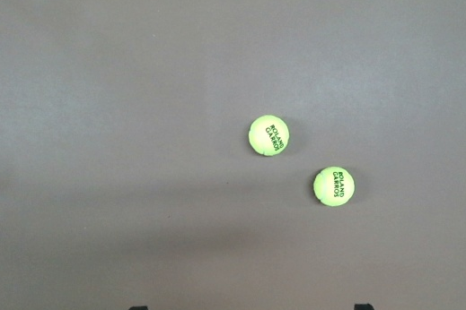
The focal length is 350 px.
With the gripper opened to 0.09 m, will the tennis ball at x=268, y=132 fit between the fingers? yep
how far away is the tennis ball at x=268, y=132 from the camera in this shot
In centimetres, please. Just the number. 57.0
